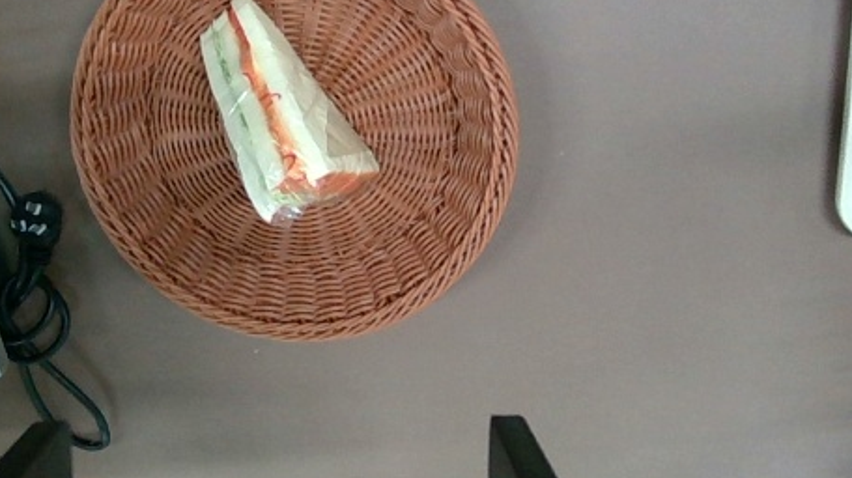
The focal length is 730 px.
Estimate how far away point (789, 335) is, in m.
0.55
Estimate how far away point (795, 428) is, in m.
0.57
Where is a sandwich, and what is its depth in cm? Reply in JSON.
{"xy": [284, 112], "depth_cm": 42.8}
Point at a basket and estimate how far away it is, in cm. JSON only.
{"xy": [156, 234], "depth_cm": 50.4}
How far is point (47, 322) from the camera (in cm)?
55.0
